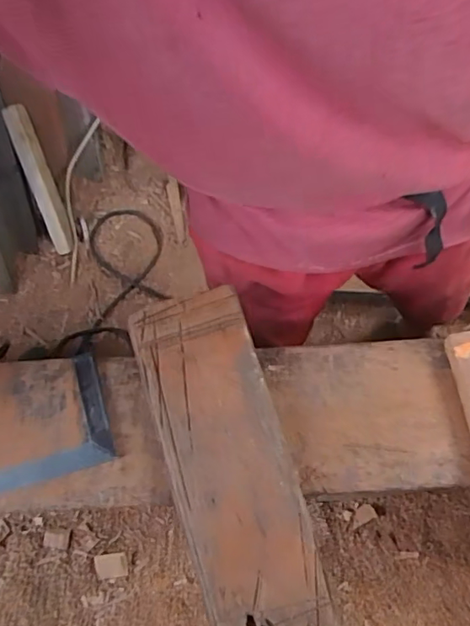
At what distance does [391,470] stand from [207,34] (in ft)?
1.534

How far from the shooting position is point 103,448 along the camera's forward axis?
1.945ft

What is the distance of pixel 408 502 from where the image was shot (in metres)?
0.764

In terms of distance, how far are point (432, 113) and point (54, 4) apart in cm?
20.5

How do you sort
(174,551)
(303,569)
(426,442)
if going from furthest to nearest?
1. (174,551)
2. (426,442)
3. (303,569)

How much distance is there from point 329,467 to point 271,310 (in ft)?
0.791

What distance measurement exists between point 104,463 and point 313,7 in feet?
1.562

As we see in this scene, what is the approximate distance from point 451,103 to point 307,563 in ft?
1.378

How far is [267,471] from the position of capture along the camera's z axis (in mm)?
560

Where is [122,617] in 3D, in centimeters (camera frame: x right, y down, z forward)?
(-16.1, 43.7, 71.5)

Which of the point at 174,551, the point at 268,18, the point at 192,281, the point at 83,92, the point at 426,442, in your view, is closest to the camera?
the point at 268,18

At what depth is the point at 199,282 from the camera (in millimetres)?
1418

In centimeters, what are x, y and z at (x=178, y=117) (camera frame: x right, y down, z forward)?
(-2.9, -10.0, 31.5)

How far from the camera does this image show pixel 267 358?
2.113 feet

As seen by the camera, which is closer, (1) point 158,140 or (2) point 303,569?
(1) point 158,140

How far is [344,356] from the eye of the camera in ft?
2.127

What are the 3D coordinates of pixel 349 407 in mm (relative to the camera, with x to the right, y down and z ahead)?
(133, 114, 619)

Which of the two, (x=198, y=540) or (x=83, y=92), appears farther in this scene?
(x=198, y=540)

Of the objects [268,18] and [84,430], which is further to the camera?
[84,430]

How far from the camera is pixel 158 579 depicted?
2.409ft

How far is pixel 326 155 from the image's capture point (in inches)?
14.39

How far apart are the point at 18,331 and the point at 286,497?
1024 mm

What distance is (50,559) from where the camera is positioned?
75.9 cm
